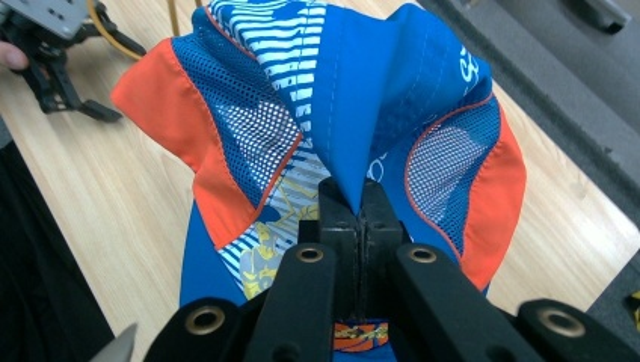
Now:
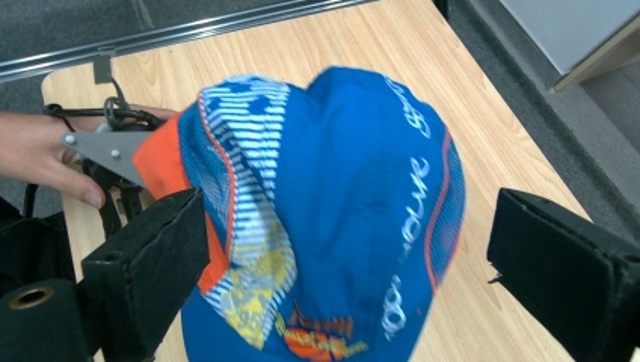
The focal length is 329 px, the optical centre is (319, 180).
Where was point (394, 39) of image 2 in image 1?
out of view
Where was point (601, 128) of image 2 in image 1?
[514, 34]
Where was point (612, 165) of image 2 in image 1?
[527, 64]
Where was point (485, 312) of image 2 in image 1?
hidden
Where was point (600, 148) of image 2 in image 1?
[515, 51]
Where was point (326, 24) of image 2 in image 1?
out of view
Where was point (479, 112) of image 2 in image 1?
out of view
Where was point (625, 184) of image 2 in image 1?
[539, 79]
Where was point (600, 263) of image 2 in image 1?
on the gripper
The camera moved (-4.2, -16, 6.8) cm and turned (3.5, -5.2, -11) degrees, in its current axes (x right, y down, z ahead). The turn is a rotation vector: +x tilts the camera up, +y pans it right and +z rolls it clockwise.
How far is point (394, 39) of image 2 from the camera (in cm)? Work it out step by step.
Same point in image 1: out of view, so can't triangulate
Depth by eye ~ 51.6 cm
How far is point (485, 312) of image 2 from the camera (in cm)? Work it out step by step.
Same point in image 1: hidden, so can't triangulate
Depth by eye ~ 36.9 cm
